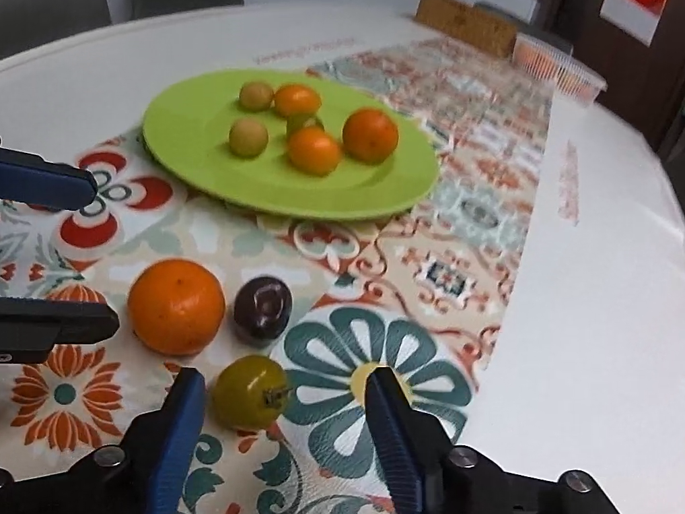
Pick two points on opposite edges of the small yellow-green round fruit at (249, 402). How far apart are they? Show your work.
Real span ≈ 2.8 cm
Edges: (249, 355), (249, 430)
Apparent span = 430 - 355 = 75 px
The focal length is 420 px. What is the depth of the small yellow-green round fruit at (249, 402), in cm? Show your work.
Distance from the camera = focal length * real span / apparent span = 420 * 2.8 / 75 = 15.7 cm
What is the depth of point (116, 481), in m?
0.07
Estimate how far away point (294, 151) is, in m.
0.27
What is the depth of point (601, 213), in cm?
35.3
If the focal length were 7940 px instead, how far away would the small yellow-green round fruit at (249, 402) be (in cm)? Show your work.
Distance from the camera = focal length * real span / apparent span = 7940 * 2.8 / 75 = 296.4 cm
